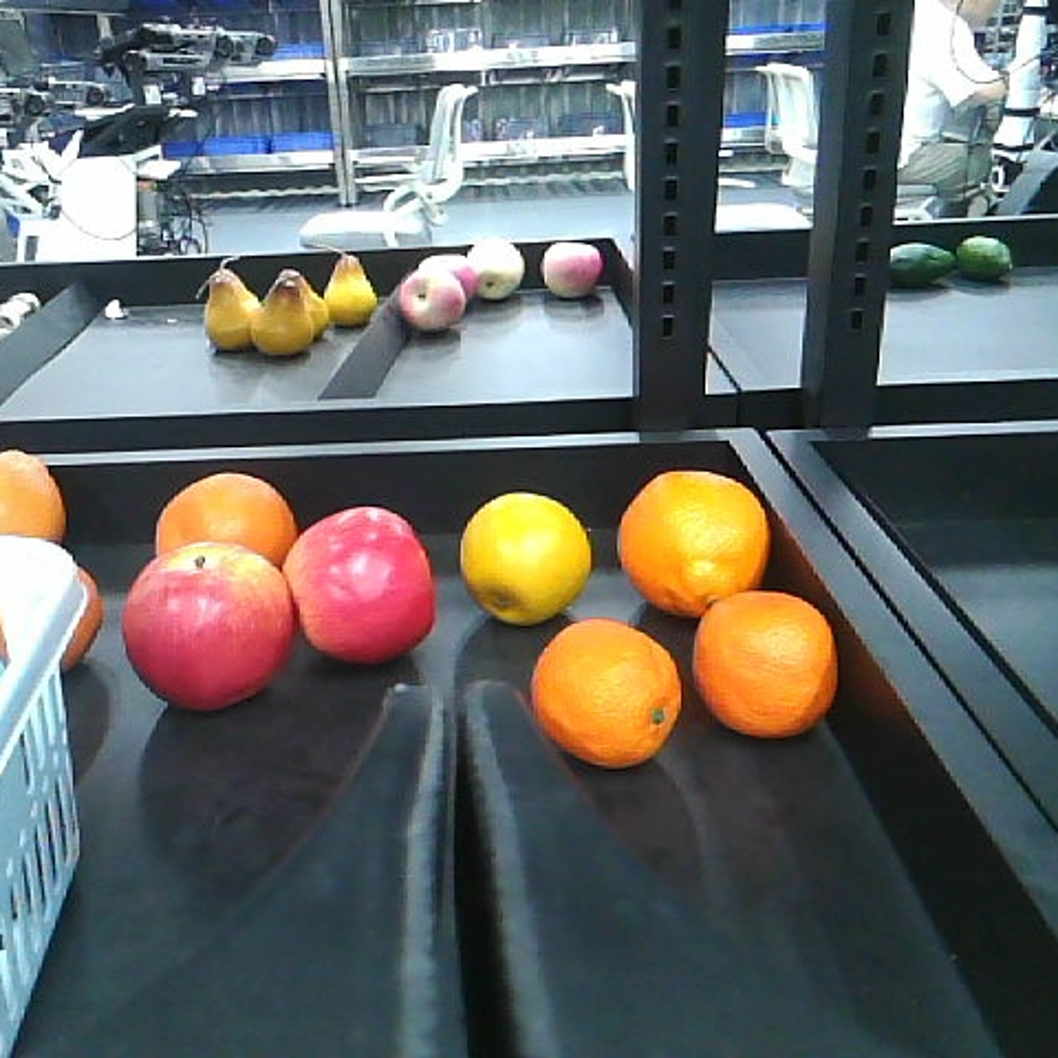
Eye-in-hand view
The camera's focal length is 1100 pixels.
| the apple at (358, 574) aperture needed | 7.8 cm. |
